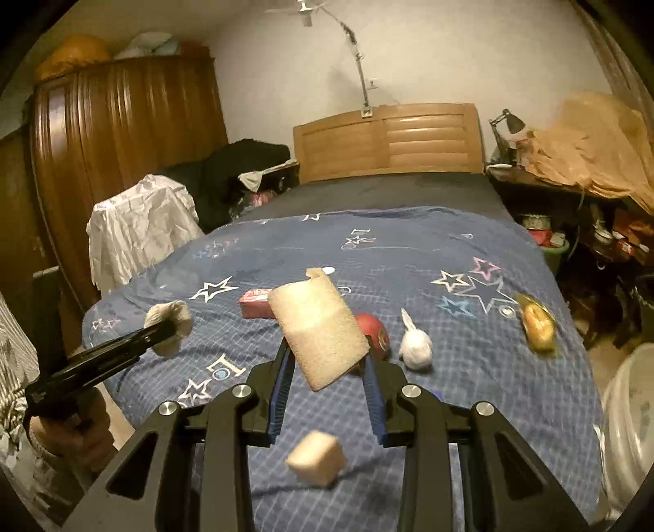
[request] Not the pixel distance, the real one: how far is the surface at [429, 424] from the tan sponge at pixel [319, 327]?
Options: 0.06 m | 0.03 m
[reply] 0.06 m
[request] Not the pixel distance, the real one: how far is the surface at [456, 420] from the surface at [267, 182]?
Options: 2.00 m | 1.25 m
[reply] 2.00 m
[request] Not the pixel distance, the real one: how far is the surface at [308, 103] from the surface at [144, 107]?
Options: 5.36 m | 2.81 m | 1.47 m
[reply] 1.47 m
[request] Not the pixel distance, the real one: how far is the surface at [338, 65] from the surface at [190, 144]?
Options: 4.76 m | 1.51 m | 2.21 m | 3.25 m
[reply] 1.51 m
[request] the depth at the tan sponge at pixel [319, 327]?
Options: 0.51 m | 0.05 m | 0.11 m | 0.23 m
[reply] 0.11 m
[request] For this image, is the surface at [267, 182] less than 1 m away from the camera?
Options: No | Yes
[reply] No
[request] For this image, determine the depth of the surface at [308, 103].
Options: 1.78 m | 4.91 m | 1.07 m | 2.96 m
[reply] 1.78 m
